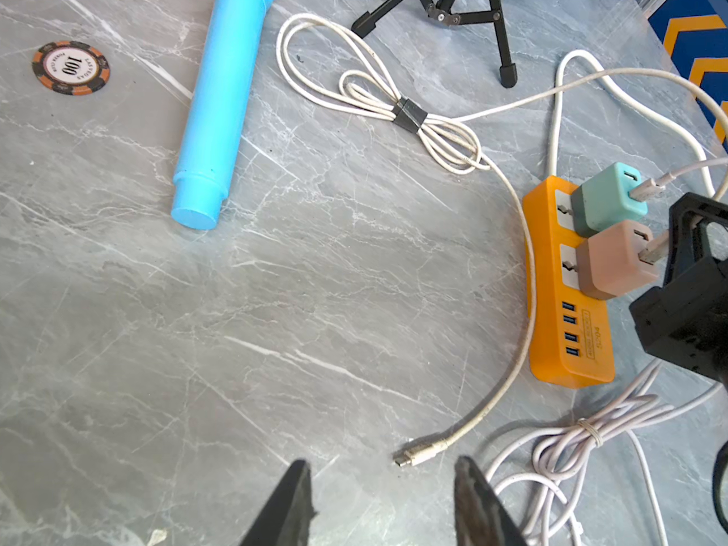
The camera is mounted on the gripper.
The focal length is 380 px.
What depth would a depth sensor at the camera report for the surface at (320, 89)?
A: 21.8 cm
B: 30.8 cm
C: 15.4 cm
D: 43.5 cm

B

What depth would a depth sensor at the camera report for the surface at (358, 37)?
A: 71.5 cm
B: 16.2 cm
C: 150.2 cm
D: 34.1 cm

D

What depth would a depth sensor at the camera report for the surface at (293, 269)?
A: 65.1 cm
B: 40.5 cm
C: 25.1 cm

C

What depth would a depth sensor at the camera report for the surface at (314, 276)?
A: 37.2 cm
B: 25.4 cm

B

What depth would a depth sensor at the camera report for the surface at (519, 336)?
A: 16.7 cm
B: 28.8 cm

B

